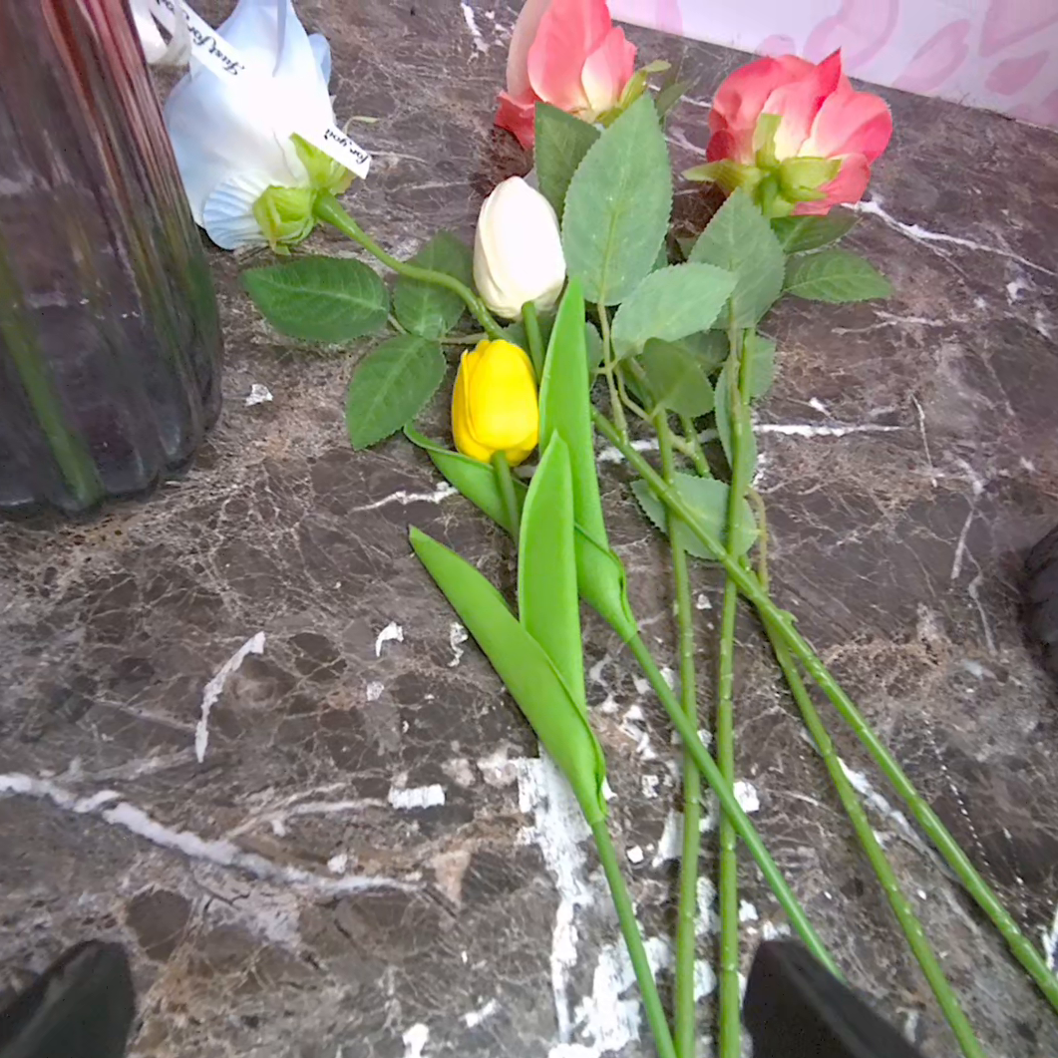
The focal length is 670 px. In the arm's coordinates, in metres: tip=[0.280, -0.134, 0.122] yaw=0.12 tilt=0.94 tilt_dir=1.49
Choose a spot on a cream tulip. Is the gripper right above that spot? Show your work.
Cream tulip: at (519, 248)
Spot straight below the gripper: (330, 956)
Error right in the image ≈ 0.053 m
Error up in the image ≈ 0.236 m
Image right, in the arm's axes = (cos(yaw), sin(yaw)) = (cos(0.12), sin(0.12)) = (0.993, 0.120)
Image up, in the arm's axes = (-sin(yaw), cos(yaw)) = (-0.120, 0.993)
Move = error right × image right + error up × image up = 0.053 × (0.993, 0.120) + 0.236 × (-0.120, 0.993) = (0.024, 0.241) m
Target = tip + move = (0.280, -0.134) + (0.024, 0.241) = (0.304, 0.107) m
Distance to move = √(0.024² + 0.241²) = 0.242 m
Lined up (within 0.02 m)? 0.242 ≥ 0.02, so no
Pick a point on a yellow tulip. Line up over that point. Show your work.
Yellow tulip: at (494, 400)
Spot straight below the gripper: (330, 956)
Error right in the image ≈ 0.044 m
Error up in the image ≈ 0.171 m
Image right, in the arm's axes = (cos(yaw), sin(yaw)) = (cos(0.12), sin(0.12)) = (0.993, 0.120)
Image up, in the arm's axes = (-sin(yaw), cos(yaw)) = (-0.120, 0.993)
Move = error right × image right + error up × image up = 0.044 × (0.993, 0.120) + 0.171 × (-0.120, 0.993) = (0.023, 0.175) m
Target = tip + move = (0.280, -0.134) + (0.023, 0.175) = (0.303, 0.041) m
Distance to move = √(0.023² + 0.175²) = 0.177 m
Already lined up (within 0.02 m)? 0.177 ≥ 0.02, so no
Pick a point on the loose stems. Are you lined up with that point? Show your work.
Loose stems: at (716, 779)
Spot straight below the gripper: (330, 956)
Error right in the image ≈ 0.125 m
Error up in the image ≈ 0.050 m
Image right, in the arm's axes = (cos(yaw), sin(yaw)) = (cos(0.12), sin(0.12)) = (0.993, 0.120)
Image up, in the arm's axes = (-sin(yaw), cos(yaw)) = (-0.120, 0.993)
Move = error right × image right + error up × image up = 0.125 × (0.993, 0.120) + 0.050 × (-0.120, 0.993) = (0.118, 0.065) m
Target = tip + move = (0.280, -0.134) + (0.118, 0.065) = (0.398, -0.069) m
Distance to move = √(0.118² + 0.065²) = 0.135 m
Lined up (within 0.02 m)? 0.135 ≥ 0.02, so no
